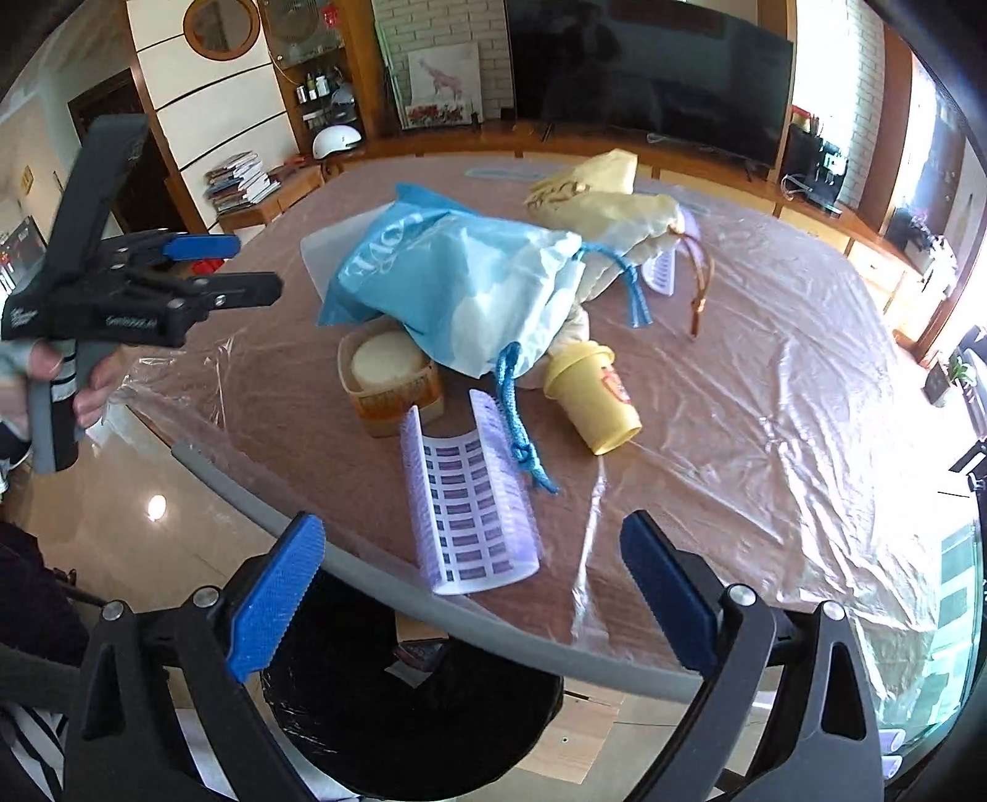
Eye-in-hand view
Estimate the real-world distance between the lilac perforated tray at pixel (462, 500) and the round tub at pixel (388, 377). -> 6.3 cm
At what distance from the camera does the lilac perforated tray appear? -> 14.1 cm
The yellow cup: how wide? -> 2.9 cm
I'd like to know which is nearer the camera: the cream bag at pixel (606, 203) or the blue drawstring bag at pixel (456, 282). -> the blue drawstring bag
